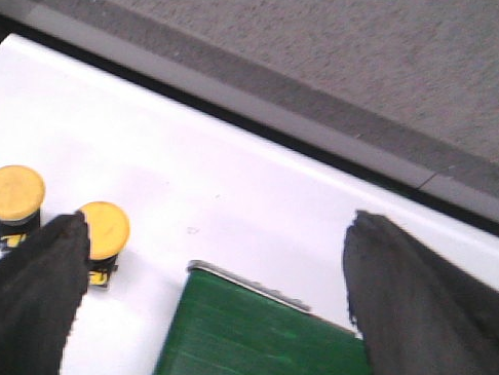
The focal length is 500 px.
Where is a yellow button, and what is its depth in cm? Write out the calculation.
Pixel: (14, 189)
Edge pixels: (12, 165), (12, 220)
Span in the image = 220 − 165 = 55 px
Real span ≈ 3.6 cm
Distance = focal length × real span / span in the image = 500 × 3.6 / 55 = 32.7 cm
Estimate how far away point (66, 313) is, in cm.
10.3
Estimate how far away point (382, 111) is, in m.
0.40
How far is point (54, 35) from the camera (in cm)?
47.6
